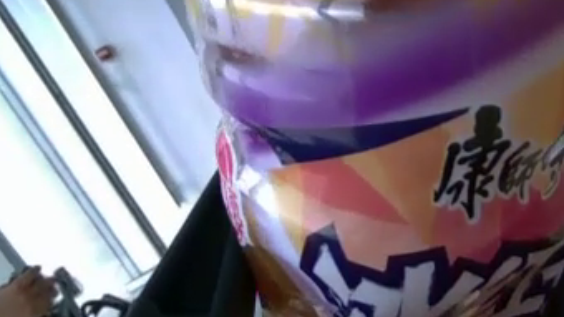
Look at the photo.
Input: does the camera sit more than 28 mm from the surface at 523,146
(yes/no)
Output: Yes.
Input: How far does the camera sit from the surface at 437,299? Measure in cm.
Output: 7.6 cm.
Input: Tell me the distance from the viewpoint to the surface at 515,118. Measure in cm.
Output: 6.4 cm.
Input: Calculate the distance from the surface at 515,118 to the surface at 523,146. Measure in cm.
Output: 0.5 cm.
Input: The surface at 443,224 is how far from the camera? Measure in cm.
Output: 7.0 cm.
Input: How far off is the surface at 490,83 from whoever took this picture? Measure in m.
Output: 0.061 m.
